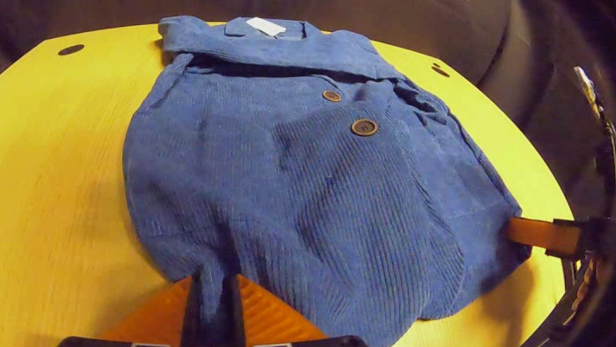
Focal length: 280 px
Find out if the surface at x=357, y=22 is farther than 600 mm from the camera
No.
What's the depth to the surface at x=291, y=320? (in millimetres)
95 mm.
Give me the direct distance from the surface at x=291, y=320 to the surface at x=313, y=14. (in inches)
It comes to 20.7 in.
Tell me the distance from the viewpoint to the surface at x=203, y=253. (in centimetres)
Maybe 13.1 cm.
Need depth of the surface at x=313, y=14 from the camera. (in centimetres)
Around 43.9 cm.
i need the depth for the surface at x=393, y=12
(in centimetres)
Maybe 40.7 cm.
